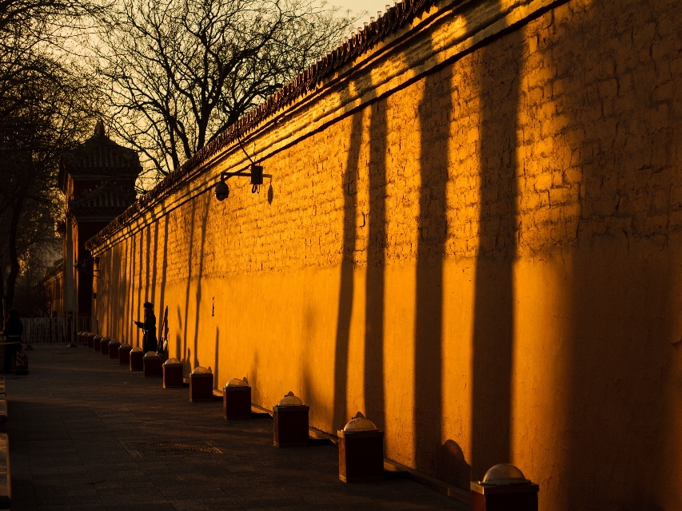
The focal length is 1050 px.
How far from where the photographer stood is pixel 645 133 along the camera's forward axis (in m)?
5.95

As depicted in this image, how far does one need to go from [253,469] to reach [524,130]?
4.00 metres

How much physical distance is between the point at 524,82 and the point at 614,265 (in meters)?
1.84

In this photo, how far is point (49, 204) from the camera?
24734 millimetres

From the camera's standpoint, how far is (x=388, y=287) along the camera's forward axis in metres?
10.1

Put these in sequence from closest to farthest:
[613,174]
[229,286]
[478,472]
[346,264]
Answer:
[613,174]
[478,472]
[346,264]
[229,286]

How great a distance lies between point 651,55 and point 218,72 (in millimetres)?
36079

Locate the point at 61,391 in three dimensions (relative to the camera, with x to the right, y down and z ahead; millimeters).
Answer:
(-4942, 2407, 18587)

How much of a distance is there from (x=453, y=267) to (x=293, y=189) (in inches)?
215

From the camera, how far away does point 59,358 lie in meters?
30.7

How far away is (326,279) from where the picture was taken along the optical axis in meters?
12.0

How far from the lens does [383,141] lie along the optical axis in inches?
407

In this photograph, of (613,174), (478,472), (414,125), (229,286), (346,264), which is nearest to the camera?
(613,174)

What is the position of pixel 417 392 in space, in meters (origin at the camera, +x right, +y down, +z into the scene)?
(0.68, 1.21, 9.26)

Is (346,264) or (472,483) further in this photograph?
(346,264)

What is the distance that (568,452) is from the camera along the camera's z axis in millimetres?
6707

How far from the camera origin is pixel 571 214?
6.75m

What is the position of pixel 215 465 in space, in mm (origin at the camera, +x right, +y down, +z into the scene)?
(-1154, 1937, 9662)

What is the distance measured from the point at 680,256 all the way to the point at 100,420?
9712mm

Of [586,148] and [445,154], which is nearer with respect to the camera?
[586,148]

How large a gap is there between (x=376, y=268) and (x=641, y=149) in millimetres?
4660

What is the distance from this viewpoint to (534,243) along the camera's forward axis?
284 inches

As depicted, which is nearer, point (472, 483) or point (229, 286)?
point (472, 483)
